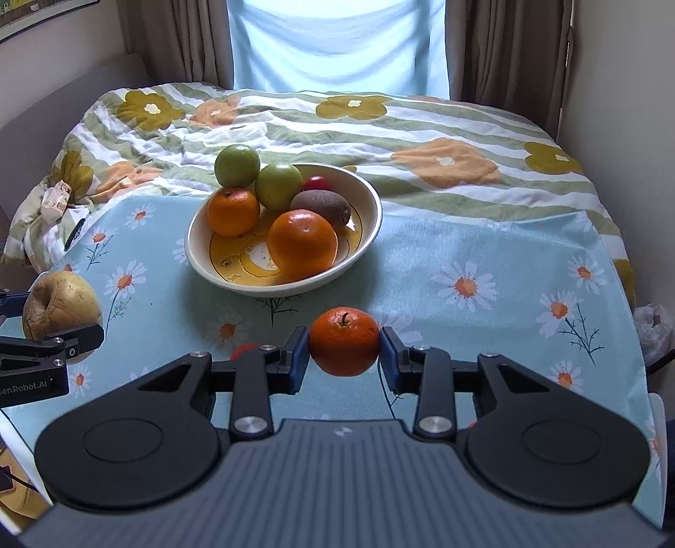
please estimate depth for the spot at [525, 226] Approximately 0.357 metres.
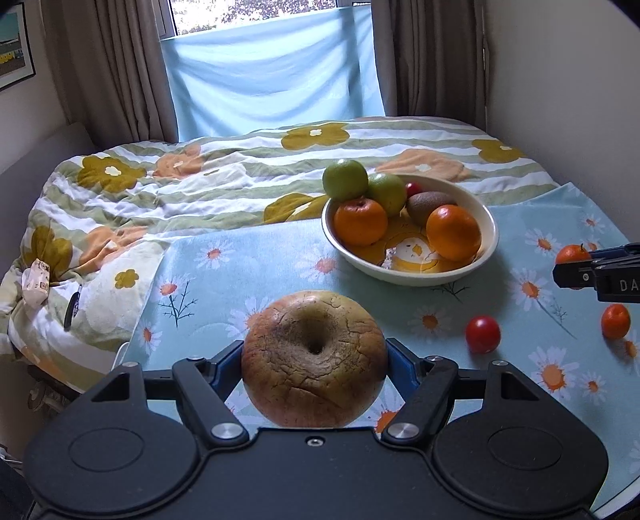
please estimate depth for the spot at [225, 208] Approximately 0.819 metres.
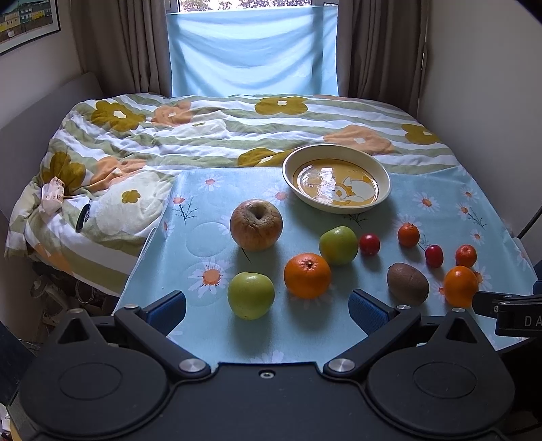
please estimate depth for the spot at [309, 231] Approximately 0.391 metres.
